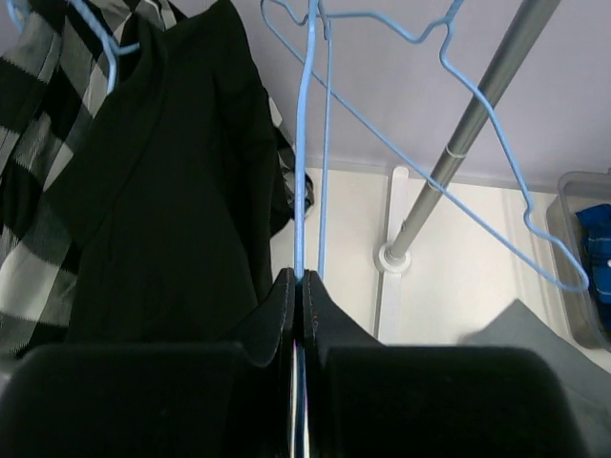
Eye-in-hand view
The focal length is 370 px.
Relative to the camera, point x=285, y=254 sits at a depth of 64 centimetres.
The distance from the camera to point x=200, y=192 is 36 centimetres.
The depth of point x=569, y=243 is 60 centimetres.
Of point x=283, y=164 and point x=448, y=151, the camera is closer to point x=448, y=151.
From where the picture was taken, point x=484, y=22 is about 45 centimetres away.
